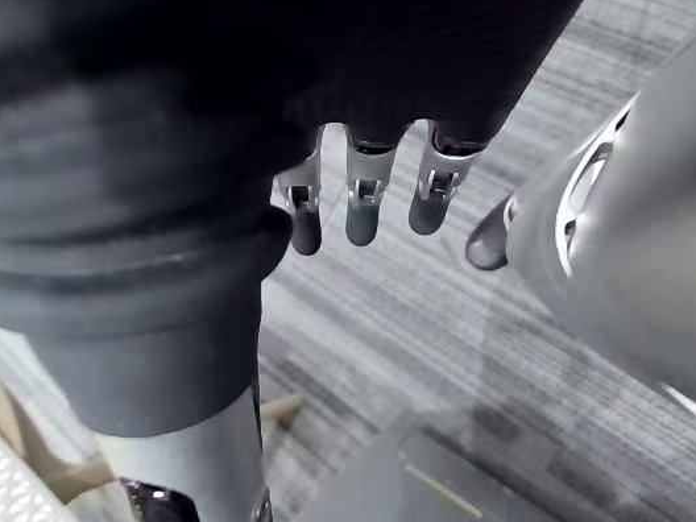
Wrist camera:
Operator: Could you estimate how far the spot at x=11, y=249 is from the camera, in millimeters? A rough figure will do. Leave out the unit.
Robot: 47
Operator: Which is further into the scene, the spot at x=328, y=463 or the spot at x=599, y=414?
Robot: spot at x=328, y=463
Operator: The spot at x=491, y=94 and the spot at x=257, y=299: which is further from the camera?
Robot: spot at x=491, y=94
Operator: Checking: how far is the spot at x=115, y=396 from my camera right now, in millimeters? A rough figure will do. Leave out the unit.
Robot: 54
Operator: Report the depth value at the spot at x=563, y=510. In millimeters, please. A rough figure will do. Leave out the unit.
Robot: 505
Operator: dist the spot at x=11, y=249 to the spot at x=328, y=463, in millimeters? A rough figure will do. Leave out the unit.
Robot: 666
